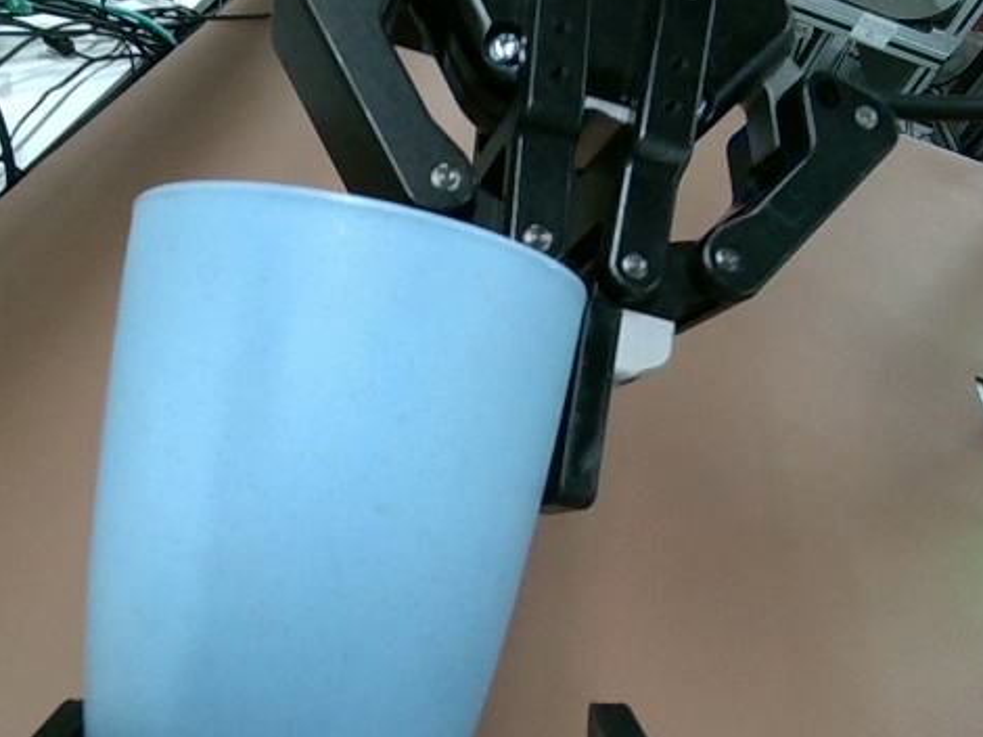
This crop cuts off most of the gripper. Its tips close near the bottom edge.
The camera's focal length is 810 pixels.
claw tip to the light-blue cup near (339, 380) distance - 0.090 m.
